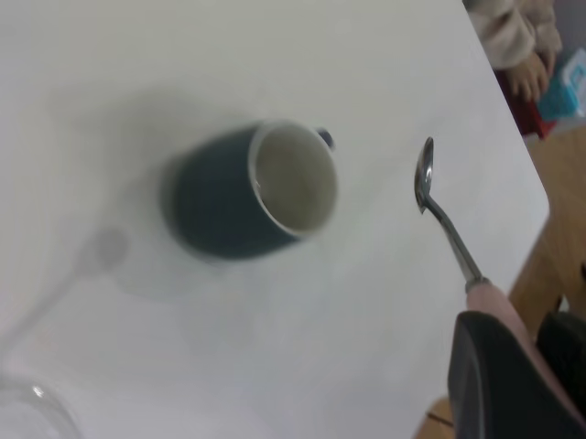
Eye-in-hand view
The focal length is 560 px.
Operator: What's the range from the camera to the surface at (419,68)?
[a] 36.0 cm
[b] 68.4 cm
Robot: [b] 68.4 cm
Operator: What distance is the surface at (168,126) from the camera at?
[a] 66.4 cm
[b] 41.4 cm
Robot: [b] 41.4 cm
Operator: Okay, the surface at (541,286) versus the surface at (188,214): which one's closer to the camera?
[a] the surface at (188,214)
[b] the surface at (541,286)
Robot: [a] the surface at (188,214)
Operator: Give me the range from the camera to the surface at (262,101).
[a] 94.9 cm
[b] 48.6 cm
Robot: [b] 48.6 cm
Operator: How far is the surface at (541,286) from the surface at (419,68)?
[a] 221.1 cm
[b] 126.3 cm
Robot: [a] 221.1 cm
Operator: Along the viewing direction, how far away is the surface at (214,274)?
[a] 65.7 cm
[b] 165.7 cm
[c] 41.4 cm
[d] 104.4 cm
Robot: [c] 41.4 cm
Operator: How far from the camera would you say the surface at (135,80) is?
[a] 25.8 cm
[b] 40.2 cm
[c] 16.6 cm
Robot: [b] 40.2 cm
